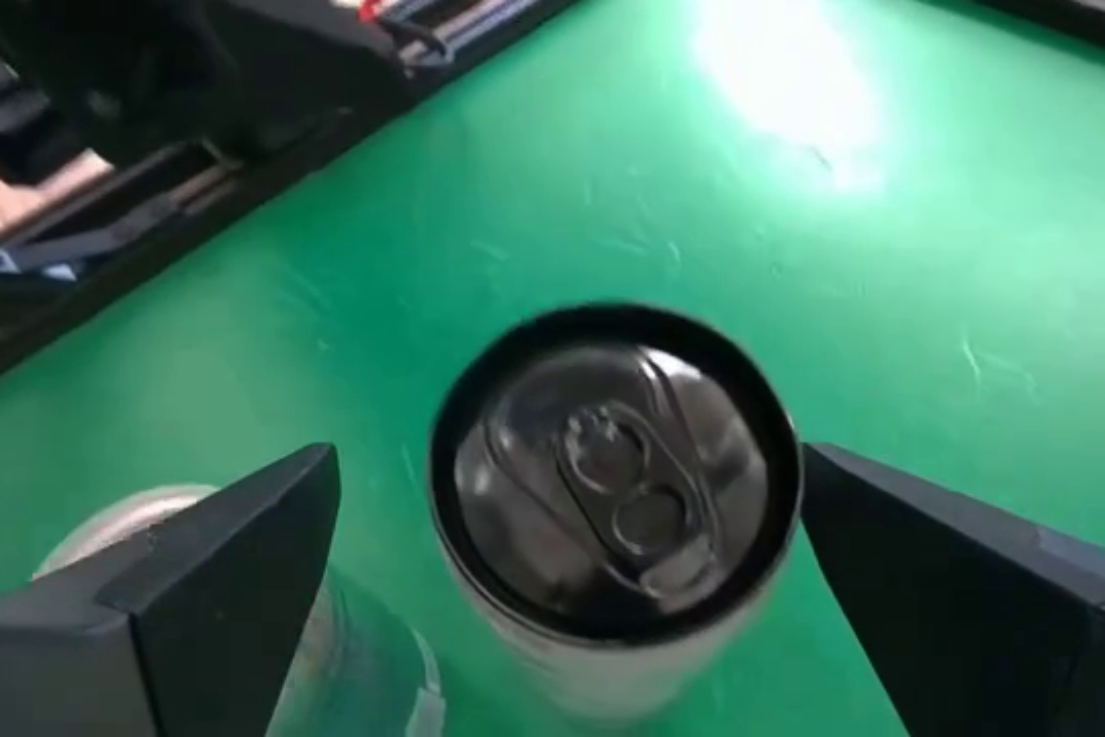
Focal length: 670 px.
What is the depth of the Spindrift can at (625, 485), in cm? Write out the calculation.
True span ≈ 5.3 cm
Edge pixels: (480, 609), (758, 373)
Span in the image = √((758 - 480)² + (609 - 373)²) = 365 px
Distance = focal length × true span / span in the image = 670 × 5.3 / 365 = 9.7 cm
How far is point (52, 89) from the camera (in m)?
0.122
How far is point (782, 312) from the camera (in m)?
0.294
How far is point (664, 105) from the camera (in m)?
0.374
